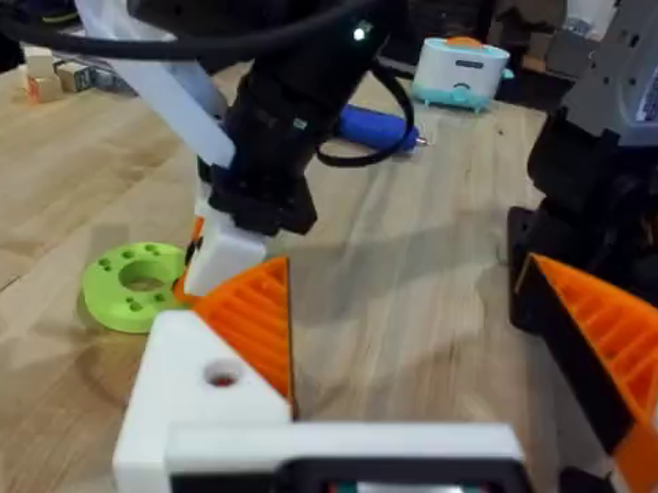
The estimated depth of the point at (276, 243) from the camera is 466 mm.
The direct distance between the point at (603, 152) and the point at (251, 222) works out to 283 mm.
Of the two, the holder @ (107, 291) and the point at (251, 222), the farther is the holder @ (107, 291).
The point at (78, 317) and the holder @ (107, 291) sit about 29 mm from each other.
